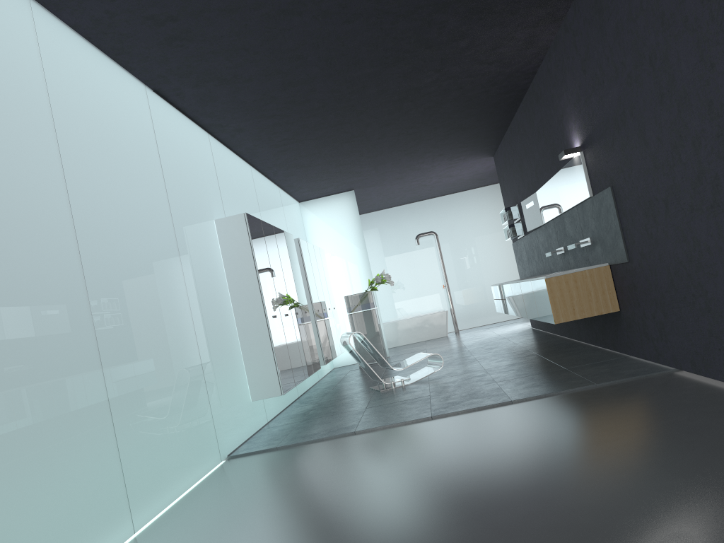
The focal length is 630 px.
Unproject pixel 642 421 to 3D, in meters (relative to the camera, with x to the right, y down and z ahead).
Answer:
(1.95, 0.95, 4.37)

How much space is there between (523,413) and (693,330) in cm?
157

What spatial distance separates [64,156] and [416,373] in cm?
599

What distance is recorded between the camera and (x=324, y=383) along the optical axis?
1118cm

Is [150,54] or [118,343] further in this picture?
[150,54]

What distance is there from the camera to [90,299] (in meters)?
4.33

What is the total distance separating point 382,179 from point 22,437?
10812 mm

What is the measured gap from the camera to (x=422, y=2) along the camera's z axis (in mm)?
5743

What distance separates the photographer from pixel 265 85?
690cm

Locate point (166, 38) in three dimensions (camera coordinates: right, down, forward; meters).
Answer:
(-1.68, -2.12, 5.40)

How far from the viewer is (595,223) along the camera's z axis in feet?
23.8

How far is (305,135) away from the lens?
908 cm

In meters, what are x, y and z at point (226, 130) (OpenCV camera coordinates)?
(-1.75, -2.00, 8.12)

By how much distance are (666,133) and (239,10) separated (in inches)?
142

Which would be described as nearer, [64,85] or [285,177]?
[64,85]

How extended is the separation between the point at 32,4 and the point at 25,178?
1.44m

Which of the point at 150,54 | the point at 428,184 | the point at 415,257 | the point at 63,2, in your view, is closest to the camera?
the point at 63,2

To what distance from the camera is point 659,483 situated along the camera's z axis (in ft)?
10.4

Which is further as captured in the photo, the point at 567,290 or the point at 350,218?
the point at 350,218

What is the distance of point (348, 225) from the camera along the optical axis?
1389 cm

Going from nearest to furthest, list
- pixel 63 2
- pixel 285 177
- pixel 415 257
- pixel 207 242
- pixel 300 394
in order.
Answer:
pixel 63 2 < pixel 207 242 < pixel 300 394 < pixel 285 177 < pixel 415 257

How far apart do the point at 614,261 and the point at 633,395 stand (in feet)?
6.82

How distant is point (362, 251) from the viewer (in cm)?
1385
